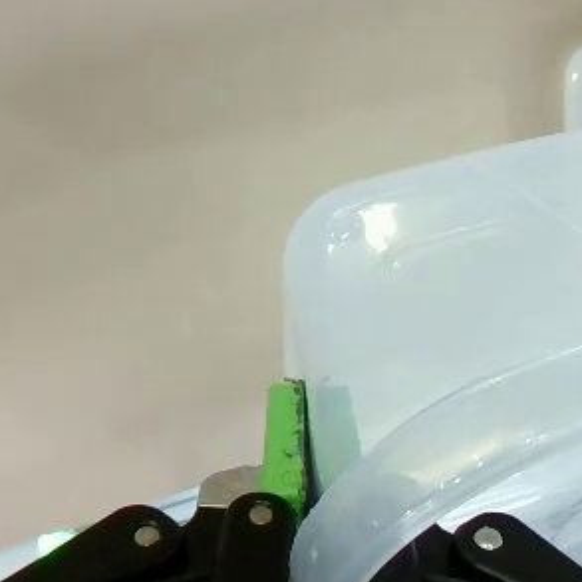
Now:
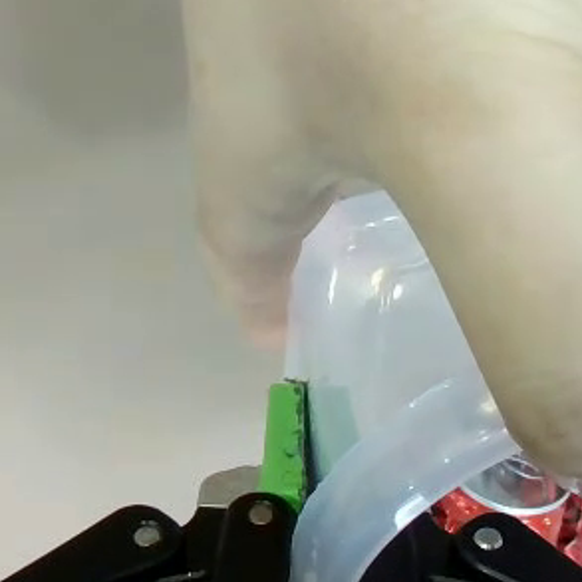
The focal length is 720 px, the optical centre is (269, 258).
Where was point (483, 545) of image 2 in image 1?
on the gripper
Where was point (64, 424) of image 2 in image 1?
out of view
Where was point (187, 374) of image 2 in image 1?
[100, 3]
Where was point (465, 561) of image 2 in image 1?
on the gripper
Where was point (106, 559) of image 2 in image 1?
on the gripper
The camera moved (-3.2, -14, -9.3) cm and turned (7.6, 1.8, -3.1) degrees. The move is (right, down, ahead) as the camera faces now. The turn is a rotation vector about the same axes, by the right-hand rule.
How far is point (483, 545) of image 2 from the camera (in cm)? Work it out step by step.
Same point in image 1: it moves with the camera, so can't triangulate
Depth ~ 10.1 cm
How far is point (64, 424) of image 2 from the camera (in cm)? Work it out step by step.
Same point in image 1: out of view, so can't triangulate
Depth ~ 39.2 cm
